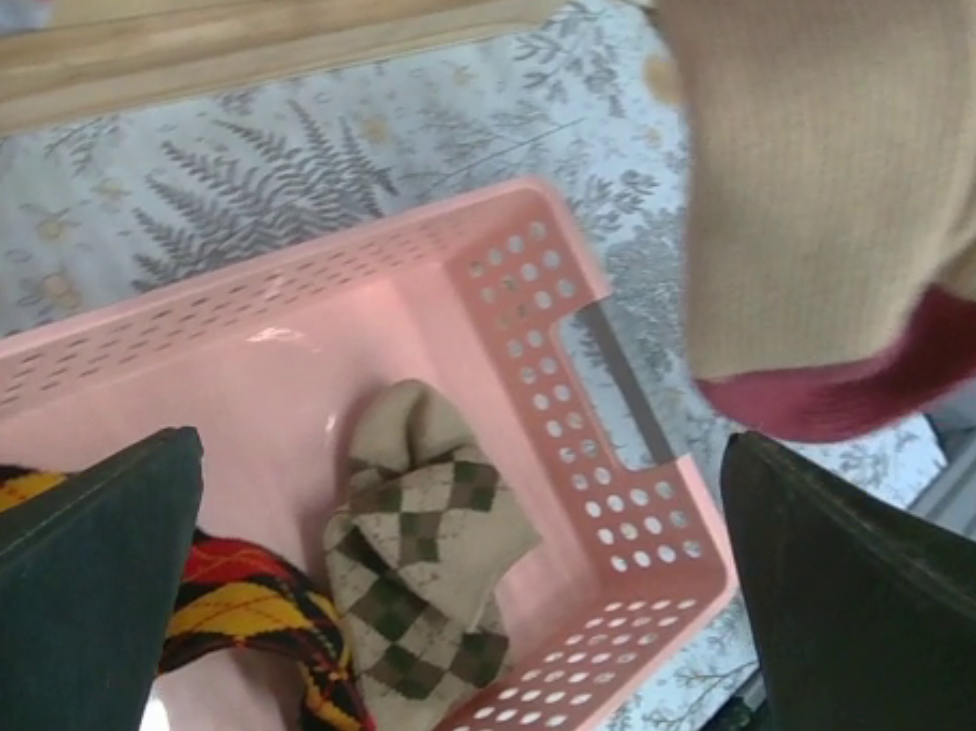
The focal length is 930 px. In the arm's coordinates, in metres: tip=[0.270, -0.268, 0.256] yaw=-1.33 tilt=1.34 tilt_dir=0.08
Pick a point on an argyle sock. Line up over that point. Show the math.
Argyle sock: pixel (254, 603)
Where the gripper would land: (92, 605)
Error right in the image ≈ 0.041 m
Error up in the image ≈ -0.002 m
Image right, in the arm's axes = (cos(yaw), sin(yaw)) = (cos(-1.33), sin(-1.33)) = (0.238, -0.971)
Image up, in the arm's axes = (-sin(yaw), cos(yaw)) = (0.971, 0.238)
Move = error right × image right + error up × image up = 0.041 × (0.238, -0.971) + (-0.002) × (0.971, 0.238) = (0.008, -0.040) m
New position = tip + move = (0.270, -0.268) + (0.008, -0.040) = (0.278, -0.308) m
Length of the move = √(0.008² + (-0.040)²) = 0.041 m
Lined up before the move (within 0.02 m)? 0.041 ≥ 0.02, so no
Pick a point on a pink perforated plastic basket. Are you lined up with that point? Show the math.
Pink perforated plastic basket: pixel (254, 352)
Where the gripper would land: (92, 605)
Error right in the image ≈ 0.049 m
Error up in the image ≈ 0.110 m
Image right, in the arm's axes = (cos(yaw), sin(yaw)) = (cos(-1.33), sin(-1.33)) = (0.238, -0.971)
Image up, in the arm's axes = (-sin(yaw), cos(yaw)) = (0.971, 0.238)
Move = error right × image right + error up × image up = 0.049 × (0.238, -0.971) + 0.110 × (0.971, 0.238) = (0.118, -0.021) m
New position = tip + move = (0.270, -0.268) + (0.118, -0.021) = (0.388, -0.289) m
Length of the move = √(0.118² + (-0.021)²) = 0.120 m
Lined up (within 0.02 m)? 0.120 ≥ 0.02, so no
